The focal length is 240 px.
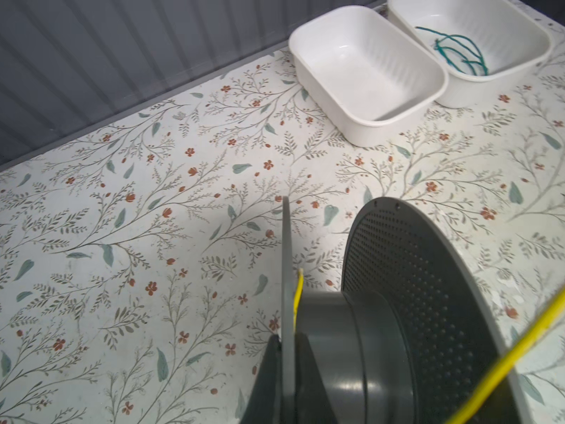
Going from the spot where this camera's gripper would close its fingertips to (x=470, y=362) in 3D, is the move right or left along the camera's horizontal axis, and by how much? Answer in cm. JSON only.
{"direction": "right", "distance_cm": 6.2}

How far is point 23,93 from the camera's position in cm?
41.6

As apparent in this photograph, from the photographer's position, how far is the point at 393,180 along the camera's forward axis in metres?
0.348

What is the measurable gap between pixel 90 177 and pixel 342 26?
0.513 metres

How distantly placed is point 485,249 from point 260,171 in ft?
1.053

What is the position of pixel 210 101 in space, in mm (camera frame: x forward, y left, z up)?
(456, 135, 196)

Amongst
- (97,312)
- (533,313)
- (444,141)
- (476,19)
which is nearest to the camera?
(533,313)

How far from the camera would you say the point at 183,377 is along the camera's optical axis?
281mm

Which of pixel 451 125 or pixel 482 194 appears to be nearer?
pixel 482 194

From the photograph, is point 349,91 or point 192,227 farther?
point 349,91

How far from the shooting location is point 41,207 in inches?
15.84

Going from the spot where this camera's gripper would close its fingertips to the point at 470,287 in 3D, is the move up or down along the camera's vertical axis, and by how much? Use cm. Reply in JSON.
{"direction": "up", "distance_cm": 2.6}

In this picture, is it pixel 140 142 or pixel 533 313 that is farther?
pixel 140 142

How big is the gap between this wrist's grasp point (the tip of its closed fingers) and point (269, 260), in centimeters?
23.0

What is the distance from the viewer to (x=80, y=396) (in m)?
0.285

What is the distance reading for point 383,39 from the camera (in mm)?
404

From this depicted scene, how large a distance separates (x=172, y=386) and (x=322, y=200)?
28.7cm

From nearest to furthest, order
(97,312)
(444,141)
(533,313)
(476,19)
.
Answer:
(533,313) → (97,312) → (444,141) → (476,19)

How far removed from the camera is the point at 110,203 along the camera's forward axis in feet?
1.279

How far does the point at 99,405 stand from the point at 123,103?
1.589 feet

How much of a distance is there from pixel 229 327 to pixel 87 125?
494mm

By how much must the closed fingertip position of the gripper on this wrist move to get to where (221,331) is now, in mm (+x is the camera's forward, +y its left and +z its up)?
(201, 76, -87)

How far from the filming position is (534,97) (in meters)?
0.376

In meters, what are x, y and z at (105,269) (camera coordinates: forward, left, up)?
(0.346, 0.254, -0.077)

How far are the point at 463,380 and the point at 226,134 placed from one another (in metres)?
0.417

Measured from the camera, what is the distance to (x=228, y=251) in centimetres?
33.5

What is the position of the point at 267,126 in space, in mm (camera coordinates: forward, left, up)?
(417, 26, 140)
